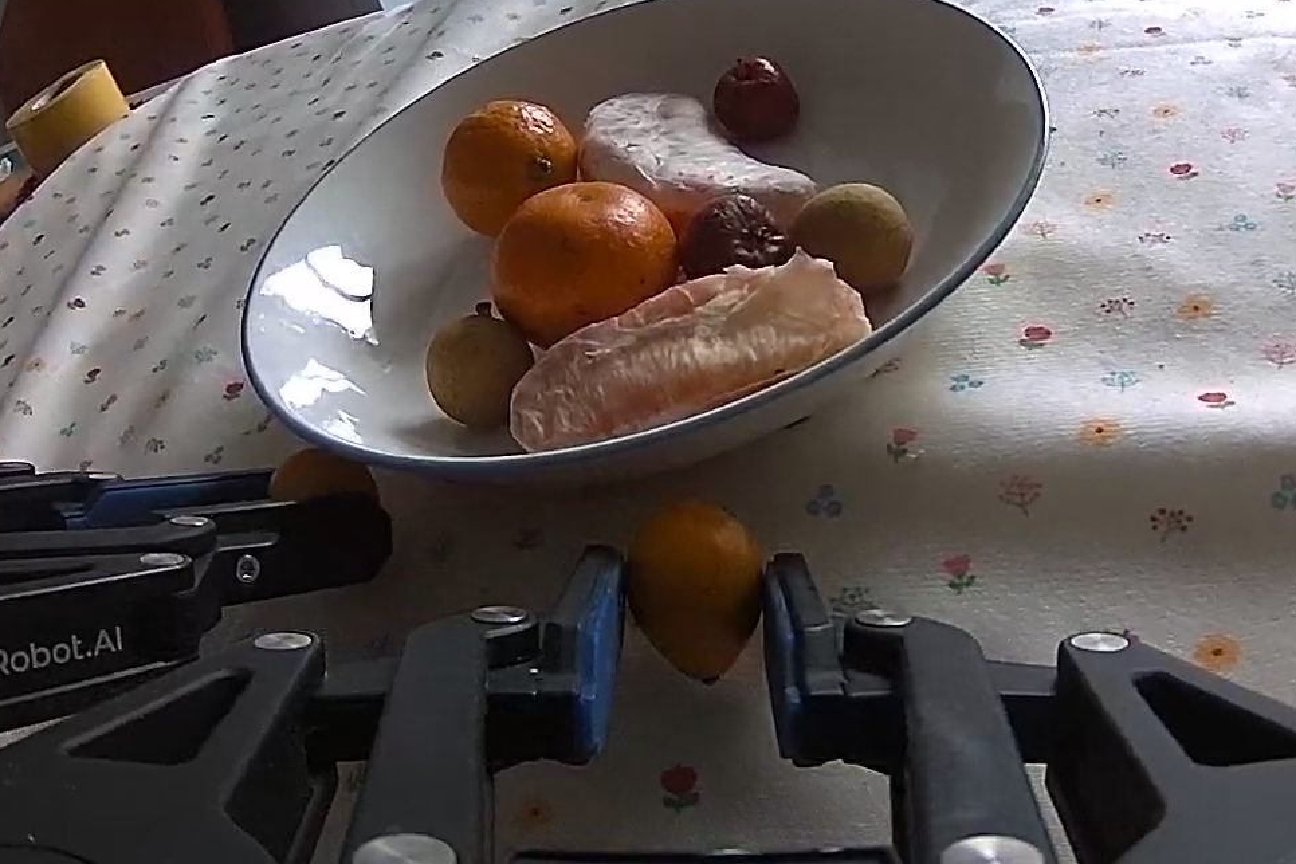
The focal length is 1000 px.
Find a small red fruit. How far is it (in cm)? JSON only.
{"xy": [757, 103], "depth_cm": 29.0}
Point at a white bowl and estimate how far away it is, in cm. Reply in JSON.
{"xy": [922, 103], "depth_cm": 25.9}
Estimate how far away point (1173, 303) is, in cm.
20.6
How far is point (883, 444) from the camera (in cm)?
19.7
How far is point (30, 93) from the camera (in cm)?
111.0
